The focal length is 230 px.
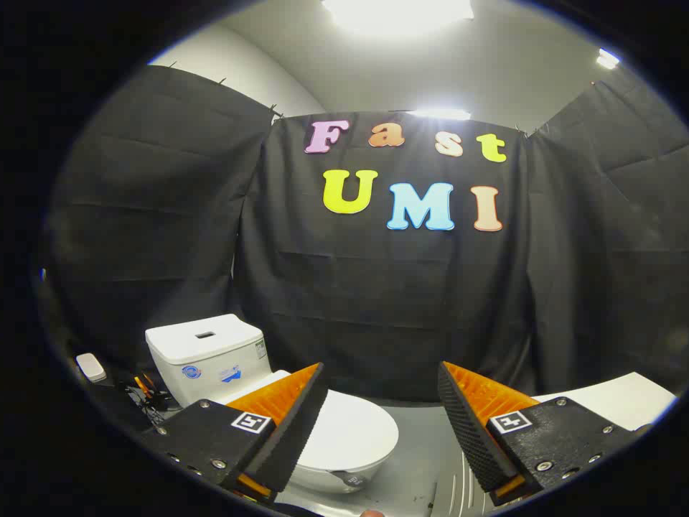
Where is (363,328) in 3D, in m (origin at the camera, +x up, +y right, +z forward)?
(-0.383, 0.083, 1.078)

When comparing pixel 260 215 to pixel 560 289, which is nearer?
pixel 560 289

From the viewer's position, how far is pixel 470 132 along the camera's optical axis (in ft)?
3.79

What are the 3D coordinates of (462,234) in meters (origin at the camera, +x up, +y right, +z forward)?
(0.142, 0.573, 1.046)

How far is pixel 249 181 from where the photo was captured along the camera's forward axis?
4.453 feet

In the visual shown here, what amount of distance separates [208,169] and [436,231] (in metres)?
1.33

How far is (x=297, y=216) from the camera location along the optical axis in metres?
1.27

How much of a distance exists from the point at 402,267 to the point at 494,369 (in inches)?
30.63

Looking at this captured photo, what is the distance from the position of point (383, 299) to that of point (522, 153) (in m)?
1.33

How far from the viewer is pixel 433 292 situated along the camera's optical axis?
40.58 inches

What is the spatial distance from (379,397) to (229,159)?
1.78m

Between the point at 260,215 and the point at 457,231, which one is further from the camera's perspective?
the point at 260,215

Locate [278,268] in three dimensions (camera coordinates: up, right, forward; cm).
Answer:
(-6.1, -35.6, 123.6)

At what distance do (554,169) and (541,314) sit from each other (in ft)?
2.89

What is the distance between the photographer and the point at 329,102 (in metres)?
2.38

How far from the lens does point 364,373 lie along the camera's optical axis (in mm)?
1044

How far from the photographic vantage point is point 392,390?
100.0 centimetres

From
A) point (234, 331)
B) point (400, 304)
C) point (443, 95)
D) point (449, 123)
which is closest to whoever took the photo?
point (234, 331)

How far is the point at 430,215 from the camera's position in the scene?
1.10 m

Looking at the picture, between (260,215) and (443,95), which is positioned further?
(443,95)

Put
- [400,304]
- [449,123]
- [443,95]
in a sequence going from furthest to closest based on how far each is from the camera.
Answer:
[443,95]
[449,123]
[400,304]

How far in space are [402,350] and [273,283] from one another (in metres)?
0.77

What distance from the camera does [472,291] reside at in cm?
98.6
